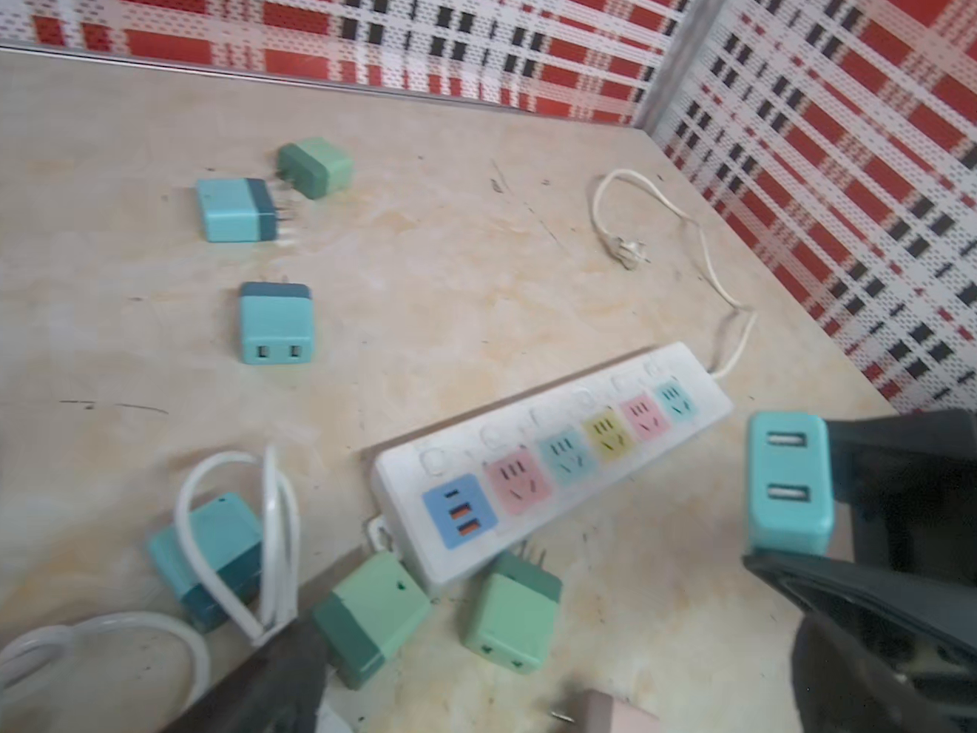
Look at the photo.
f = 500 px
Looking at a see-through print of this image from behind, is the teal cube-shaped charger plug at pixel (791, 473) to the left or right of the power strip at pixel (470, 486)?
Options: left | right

left

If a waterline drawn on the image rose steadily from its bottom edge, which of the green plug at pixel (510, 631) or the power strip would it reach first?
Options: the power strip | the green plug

the green plug

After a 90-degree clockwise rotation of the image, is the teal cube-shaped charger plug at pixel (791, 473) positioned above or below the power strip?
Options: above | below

below

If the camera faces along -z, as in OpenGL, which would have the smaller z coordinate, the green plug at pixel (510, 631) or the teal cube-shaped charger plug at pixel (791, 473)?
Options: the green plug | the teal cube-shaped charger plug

the green plug

